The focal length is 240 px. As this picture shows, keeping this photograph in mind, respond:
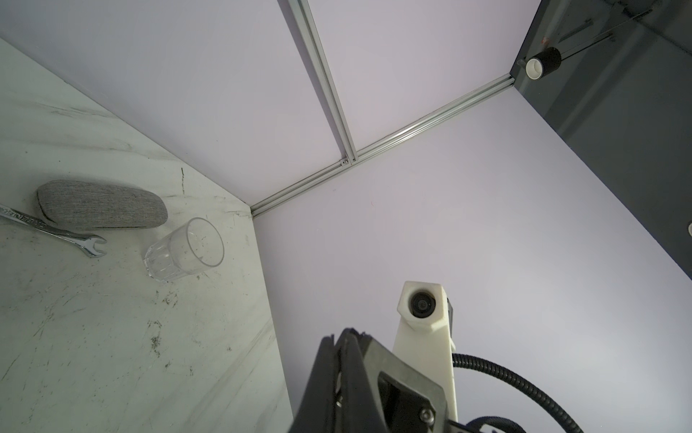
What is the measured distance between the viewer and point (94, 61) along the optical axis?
390 millimetres

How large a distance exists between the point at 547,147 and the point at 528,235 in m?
0.255

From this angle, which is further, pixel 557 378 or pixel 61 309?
pixel 557 378

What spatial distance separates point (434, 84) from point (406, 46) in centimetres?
18.1

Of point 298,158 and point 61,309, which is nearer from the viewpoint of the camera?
point 61,309

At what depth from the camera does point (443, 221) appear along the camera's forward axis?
708mm

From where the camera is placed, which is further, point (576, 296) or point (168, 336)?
point (576, 296)

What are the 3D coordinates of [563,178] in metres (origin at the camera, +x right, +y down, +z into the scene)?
(0.606, -0.089, 0.660)

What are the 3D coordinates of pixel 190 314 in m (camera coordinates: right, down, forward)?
(-0.262, 0.166, 0.428)

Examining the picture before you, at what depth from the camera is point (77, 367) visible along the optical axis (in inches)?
10.34

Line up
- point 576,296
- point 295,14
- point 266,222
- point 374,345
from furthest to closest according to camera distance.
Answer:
point 266,222 → point 576,296 → point 295,14 → point 374,345

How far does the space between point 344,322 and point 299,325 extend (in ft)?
0.443

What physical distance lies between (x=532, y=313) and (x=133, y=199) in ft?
2.772

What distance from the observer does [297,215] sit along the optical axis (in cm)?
83.8

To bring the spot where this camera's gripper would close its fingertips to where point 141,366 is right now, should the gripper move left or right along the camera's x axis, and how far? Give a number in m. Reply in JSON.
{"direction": "left", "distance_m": 0.261}

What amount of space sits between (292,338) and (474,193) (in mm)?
660

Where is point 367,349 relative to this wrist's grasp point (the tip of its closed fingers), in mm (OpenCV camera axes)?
(13, 5, 12)

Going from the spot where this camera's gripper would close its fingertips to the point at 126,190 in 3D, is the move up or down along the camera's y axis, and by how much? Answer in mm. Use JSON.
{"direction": "up", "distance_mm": 82}

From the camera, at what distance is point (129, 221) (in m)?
0.354

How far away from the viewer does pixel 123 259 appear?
1.165ft

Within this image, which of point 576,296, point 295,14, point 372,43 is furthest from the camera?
point 576,296

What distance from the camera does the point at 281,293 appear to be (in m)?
0.763

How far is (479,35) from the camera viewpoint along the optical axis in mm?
614

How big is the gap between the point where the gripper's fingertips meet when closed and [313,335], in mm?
669

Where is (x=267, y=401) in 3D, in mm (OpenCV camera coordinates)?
(-155, 378, 524)

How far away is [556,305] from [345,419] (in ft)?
2.463

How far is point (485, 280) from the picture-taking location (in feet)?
2.084
